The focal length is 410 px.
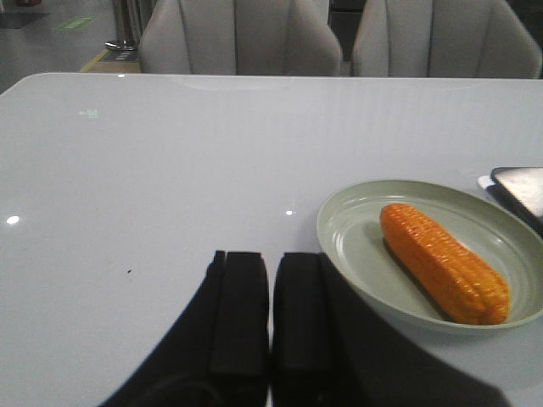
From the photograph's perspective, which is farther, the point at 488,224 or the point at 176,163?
the point at 176,163

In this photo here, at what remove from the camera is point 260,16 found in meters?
1.048

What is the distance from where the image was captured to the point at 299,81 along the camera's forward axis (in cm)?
83.3

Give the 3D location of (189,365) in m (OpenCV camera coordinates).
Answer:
(-0.014, 0.031, 0.071)

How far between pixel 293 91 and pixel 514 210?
467 millimetres

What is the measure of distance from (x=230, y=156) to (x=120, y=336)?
291 millimetres

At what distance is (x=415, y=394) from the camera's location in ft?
0.203

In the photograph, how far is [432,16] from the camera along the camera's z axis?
1110 millimetres

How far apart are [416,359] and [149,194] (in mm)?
424

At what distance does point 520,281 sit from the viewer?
34.6 cm

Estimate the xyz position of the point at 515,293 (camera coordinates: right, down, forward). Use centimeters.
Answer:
(19.5, 8.7, 33.6)

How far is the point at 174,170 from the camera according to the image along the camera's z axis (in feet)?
1.677

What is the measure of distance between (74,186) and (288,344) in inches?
17.90

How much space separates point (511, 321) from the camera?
12.09 inches

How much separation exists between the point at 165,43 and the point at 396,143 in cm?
62.1

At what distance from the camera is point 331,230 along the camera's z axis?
391 mm

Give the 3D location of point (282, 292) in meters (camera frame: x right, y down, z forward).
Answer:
(0.002, 0.025, 0.098)

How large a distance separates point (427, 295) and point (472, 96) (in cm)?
57.6

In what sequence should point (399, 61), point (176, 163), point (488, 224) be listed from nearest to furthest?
1. point (488, 224)
2. point (176, 163)
3. point (399, 61)

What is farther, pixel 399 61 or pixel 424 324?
pixel 399 61

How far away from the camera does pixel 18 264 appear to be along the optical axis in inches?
14.28

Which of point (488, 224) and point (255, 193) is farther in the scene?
point (255, 193)

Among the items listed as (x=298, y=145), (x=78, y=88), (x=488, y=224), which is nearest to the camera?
(x=488, y=224)
